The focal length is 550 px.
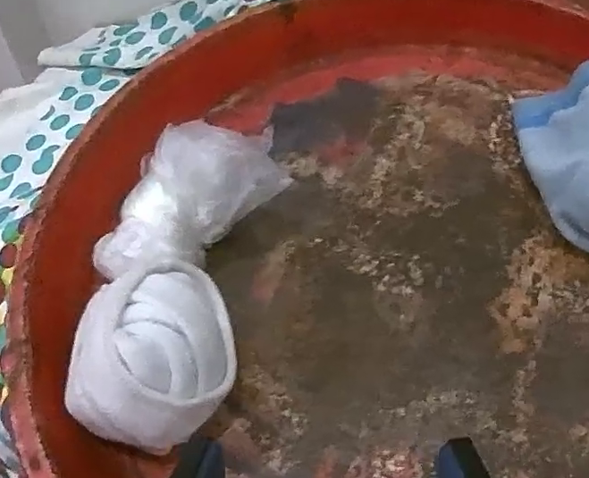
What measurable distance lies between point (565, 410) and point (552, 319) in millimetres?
36

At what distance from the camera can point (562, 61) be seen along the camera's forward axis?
26.4 centimetres

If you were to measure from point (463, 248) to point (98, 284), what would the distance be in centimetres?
14.6

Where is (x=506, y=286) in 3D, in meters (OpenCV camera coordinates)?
(0.079, 0.017, 0.195)

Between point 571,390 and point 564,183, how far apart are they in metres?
0.081

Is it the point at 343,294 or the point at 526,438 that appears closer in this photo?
the point at 526,438

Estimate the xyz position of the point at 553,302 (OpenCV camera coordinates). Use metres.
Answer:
(0.097, 0.022, 0.188)

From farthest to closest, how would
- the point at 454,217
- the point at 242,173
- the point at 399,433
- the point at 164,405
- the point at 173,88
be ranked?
the point at 173,88, the point at 454,217, the point at 242,173, the point at 399,433, the point at 164,405

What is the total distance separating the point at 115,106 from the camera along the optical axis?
9.01 inches

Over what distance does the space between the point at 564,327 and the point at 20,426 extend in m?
0.187

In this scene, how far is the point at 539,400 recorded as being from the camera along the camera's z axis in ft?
0.545

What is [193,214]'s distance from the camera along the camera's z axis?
192 millimetres

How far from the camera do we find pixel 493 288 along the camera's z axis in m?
0.195

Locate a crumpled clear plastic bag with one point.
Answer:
(205, 184)

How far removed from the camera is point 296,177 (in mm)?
240

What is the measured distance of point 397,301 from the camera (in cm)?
19.7

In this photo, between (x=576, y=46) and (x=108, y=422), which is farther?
(x=576, y=46)

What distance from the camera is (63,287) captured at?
0.631ft
